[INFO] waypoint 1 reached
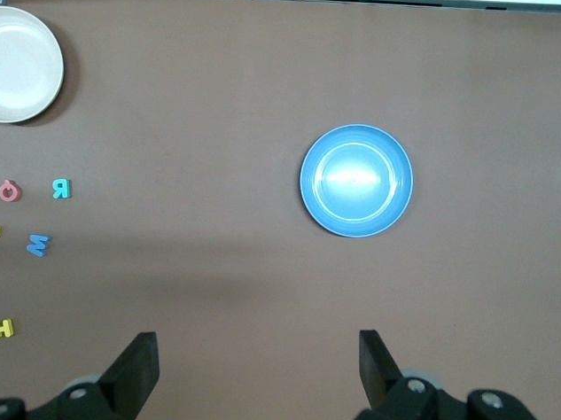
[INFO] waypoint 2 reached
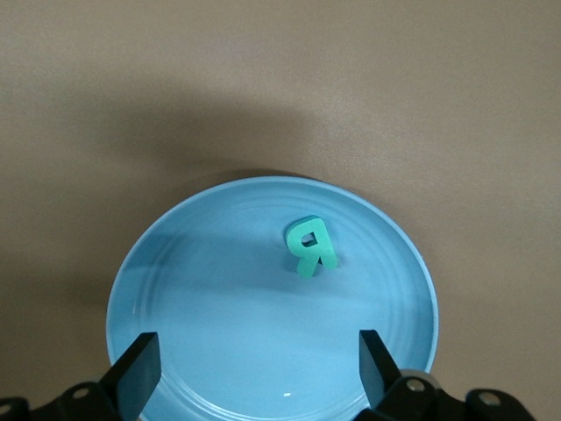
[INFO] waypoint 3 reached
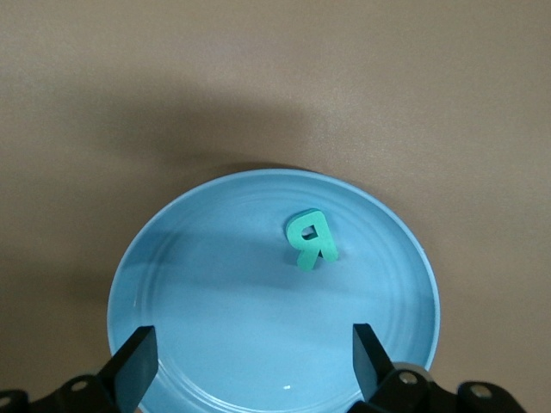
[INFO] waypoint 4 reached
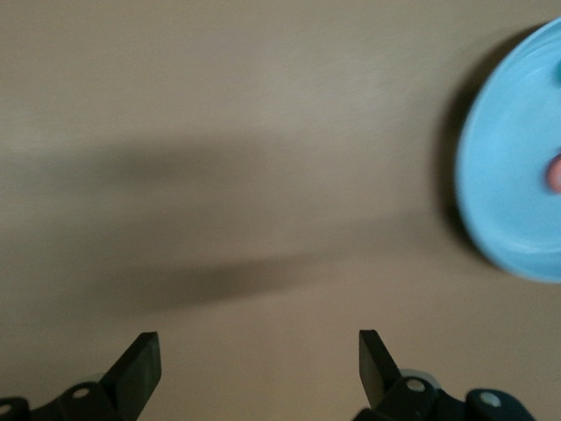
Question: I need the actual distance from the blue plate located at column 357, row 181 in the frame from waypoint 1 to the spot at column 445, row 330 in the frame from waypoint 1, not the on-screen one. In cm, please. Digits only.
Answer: 32.2

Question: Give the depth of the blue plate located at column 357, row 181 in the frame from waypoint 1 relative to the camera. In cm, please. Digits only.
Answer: 61.4

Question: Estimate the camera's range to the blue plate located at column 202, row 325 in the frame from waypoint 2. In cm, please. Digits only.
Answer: 21.8

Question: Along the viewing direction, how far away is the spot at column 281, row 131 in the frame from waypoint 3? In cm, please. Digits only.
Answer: 19.6

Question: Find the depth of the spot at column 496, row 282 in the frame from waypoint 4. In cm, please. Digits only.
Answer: 28.8

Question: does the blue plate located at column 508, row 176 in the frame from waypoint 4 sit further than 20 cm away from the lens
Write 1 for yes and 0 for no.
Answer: 1

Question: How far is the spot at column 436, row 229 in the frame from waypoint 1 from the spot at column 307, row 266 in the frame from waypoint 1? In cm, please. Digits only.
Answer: 24.3

